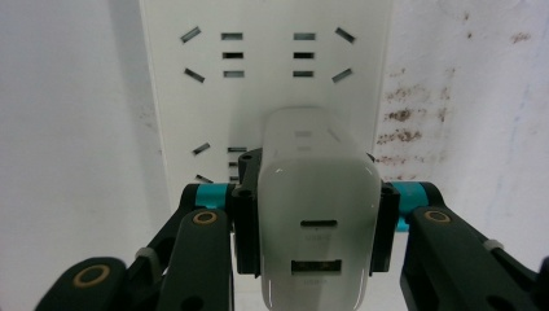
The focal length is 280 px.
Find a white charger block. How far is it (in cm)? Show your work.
Pixel: (319, 185)
Endpoints: (258, 209), (377, 209)
Span in the image = 377 − 258 = 119 px
Real span ≈ 3.0 cm
Depth = focal length × real span ÷ span in the image = 280 × 3.0 ÷ 119 = 7.1 cm
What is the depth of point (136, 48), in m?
0.125
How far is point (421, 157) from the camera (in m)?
0.146
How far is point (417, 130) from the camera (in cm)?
14.0
